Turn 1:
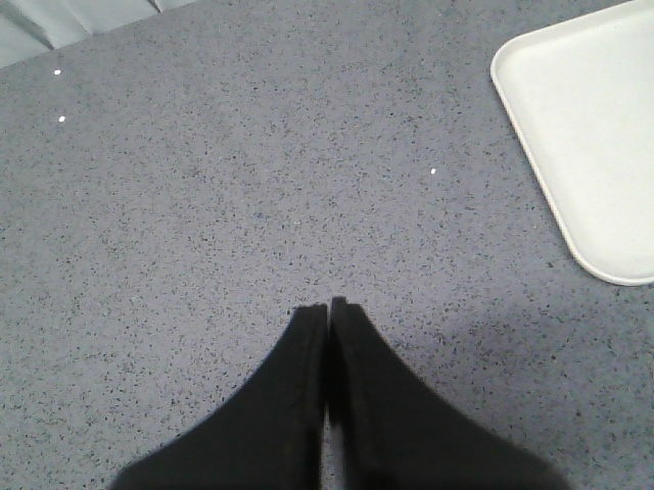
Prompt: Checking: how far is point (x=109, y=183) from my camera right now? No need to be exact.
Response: 47cm

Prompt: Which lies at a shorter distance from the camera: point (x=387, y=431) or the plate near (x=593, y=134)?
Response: point (x=387, y=431)

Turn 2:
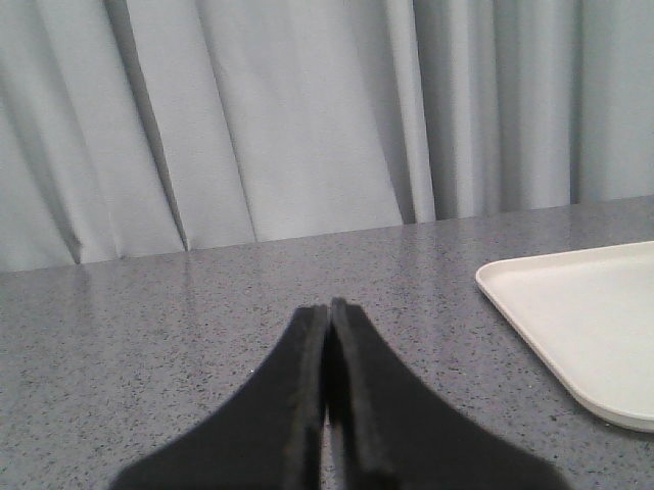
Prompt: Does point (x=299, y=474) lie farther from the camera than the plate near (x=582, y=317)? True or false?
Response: false

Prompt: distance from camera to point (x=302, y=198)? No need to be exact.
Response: 64cm

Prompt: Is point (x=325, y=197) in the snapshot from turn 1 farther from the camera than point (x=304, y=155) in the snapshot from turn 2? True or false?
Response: false

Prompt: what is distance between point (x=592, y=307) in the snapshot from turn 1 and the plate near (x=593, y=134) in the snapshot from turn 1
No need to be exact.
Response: 13cm

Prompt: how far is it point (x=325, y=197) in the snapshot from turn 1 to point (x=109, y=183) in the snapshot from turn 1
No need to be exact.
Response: 21cm

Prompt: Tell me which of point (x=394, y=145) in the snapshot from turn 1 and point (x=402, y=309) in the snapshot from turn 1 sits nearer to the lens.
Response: point (x=402, y=309) in the snapshot from turn 1

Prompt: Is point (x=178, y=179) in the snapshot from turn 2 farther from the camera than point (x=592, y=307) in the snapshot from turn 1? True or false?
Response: true

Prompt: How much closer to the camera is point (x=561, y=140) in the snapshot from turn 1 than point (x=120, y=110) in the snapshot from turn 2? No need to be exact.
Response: 22cm

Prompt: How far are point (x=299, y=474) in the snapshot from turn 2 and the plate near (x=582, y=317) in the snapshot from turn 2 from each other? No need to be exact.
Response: 34cm

